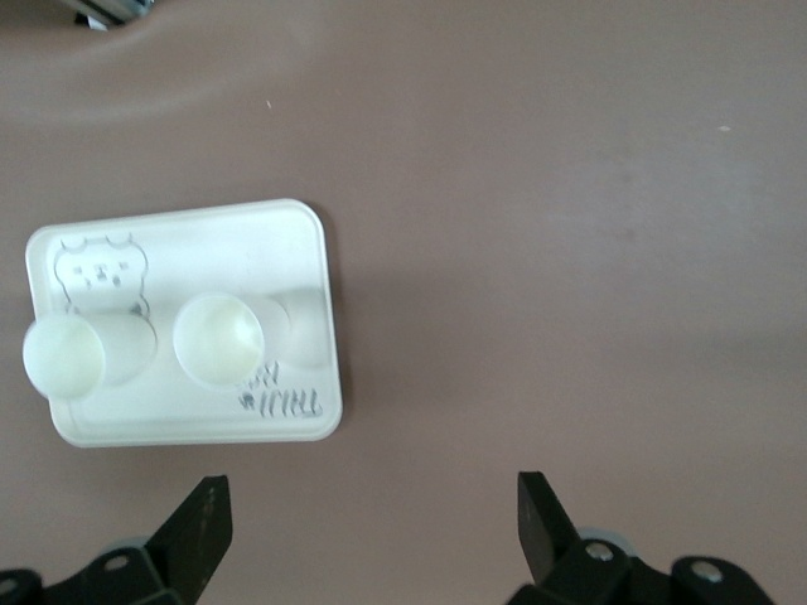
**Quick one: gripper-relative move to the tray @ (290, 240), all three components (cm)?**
left 9.2 / up 8.5 / forward 29.4

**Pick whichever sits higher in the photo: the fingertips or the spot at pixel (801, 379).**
the spot at pixel (801, 379)

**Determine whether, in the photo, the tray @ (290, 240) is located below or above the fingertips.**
above

